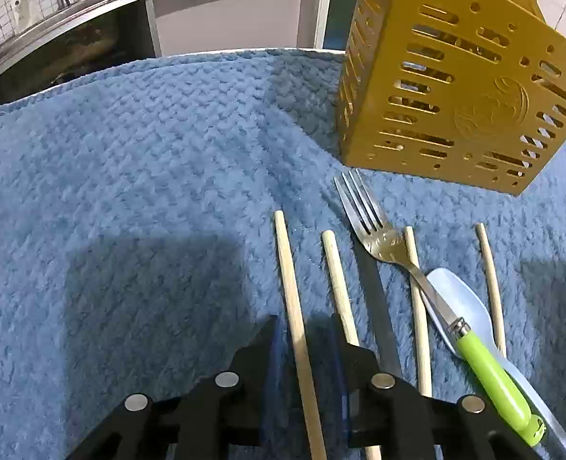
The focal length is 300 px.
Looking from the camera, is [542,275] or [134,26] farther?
[134,26]

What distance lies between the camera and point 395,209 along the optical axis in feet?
0.538

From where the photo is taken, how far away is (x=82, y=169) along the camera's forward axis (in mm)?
173

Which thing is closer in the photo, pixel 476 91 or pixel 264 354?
pixel 264 354

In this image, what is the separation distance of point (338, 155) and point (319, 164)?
0.052 feet

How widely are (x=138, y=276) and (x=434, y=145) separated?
0.178 metres

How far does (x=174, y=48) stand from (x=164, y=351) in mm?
934

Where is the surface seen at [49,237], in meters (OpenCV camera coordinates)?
(-0.147, 0.002, 0.145)

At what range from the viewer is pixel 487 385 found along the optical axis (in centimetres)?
10.2

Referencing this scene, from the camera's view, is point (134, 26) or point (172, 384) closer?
point (172, 384)

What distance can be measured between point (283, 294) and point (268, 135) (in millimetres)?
107

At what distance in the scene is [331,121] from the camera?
0.201 metres

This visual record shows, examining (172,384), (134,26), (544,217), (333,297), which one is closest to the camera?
(172,384)

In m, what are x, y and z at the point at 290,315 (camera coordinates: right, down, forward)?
(0.003, 0.038, 0.127)

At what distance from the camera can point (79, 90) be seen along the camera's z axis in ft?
0.753

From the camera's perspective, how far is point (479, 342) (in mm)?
111

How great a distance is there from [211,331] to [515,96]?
0.197 meters

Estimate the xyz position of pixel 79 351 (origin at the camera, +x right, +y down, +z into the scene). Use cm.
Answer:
(-10.3, 5.7, 11.3)

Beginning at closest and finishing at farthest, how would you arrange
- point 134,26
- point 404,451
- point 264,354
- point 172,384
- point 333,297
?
point 404,451 < point 264,354 < point 172,384 < point 333,297 < point 134,26

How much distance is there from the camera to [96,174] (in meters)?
0.170

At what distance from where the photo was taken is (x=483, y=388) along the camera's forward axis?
4.34 inches

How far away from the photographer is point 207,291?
0.438ft

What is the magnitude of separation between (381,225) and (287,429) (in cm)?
11.2
